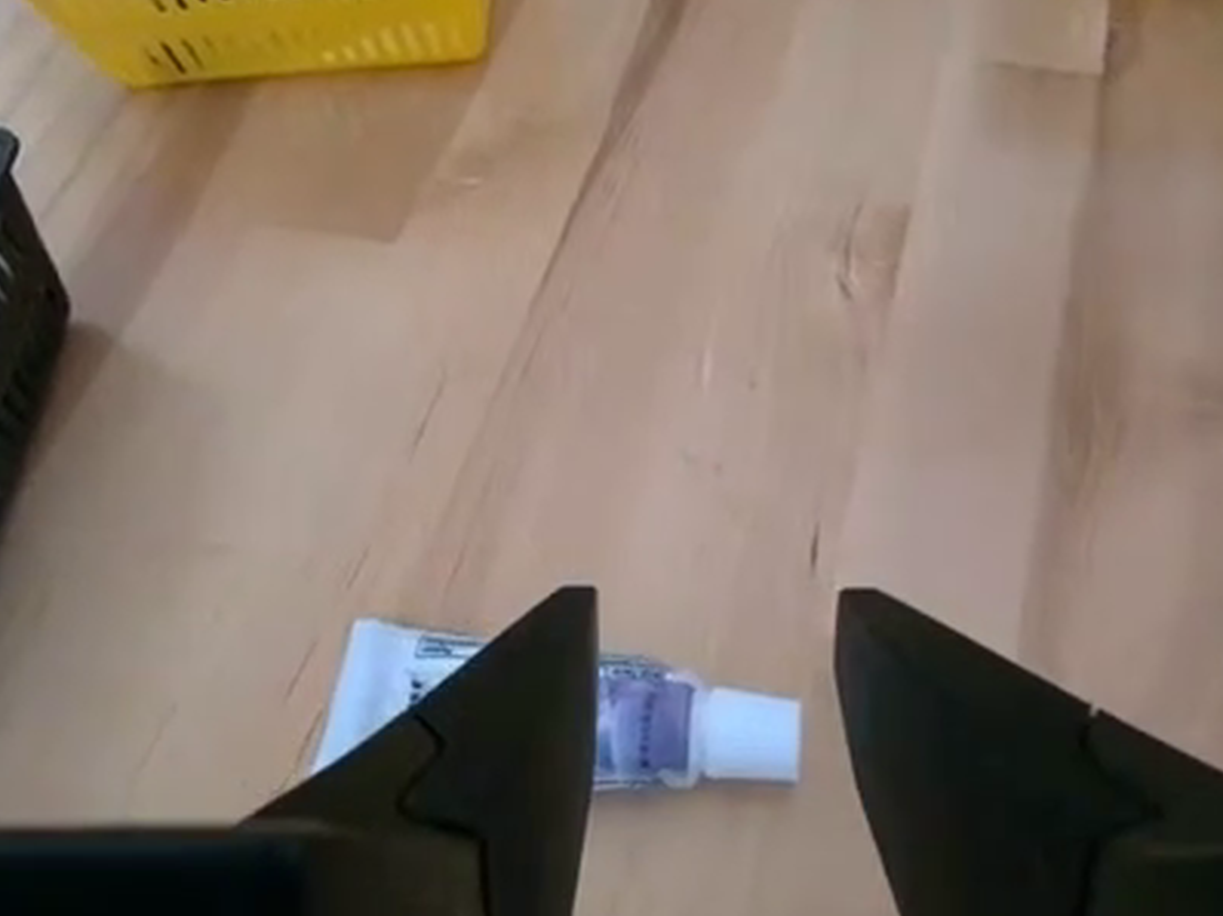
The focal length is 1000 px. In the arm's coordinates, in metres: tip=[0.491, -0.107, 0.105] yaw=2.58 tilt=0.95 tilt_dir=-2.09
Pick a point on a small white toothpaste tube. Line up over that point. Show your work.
Small white toothpaste tube: pixel (680, 730)
Where the gripper would land: (717, 860)
Error right in the image ≈ -0.006 m
Error up in the image ≈ 0.019 m
Image right, in the arm's axes = (cos(yaw), sin(yaw)) = (cos(2.58), sin(2.58)) = (-0.846, 0.533)
Image up, in the arm's axes = (-sin(yaw), cos(yaw)) = (-0.533, -0.846)
Move = error right × image right + error up × image up = -0.006 × (-0.846, 0.533) + 0.019 × (-0.533, -0.846) = (-0.005, -0.019) m
Goal = tip + move = (0.491, -0.107) + (-0.005, -0.019) = (0.486, -0.126) m
Distance to move = √((-0.005)² + (-0.019)²) = 0.01965 m
Lined up before moving (within 0.02 m)? 0.01965 < 0.02, so yes
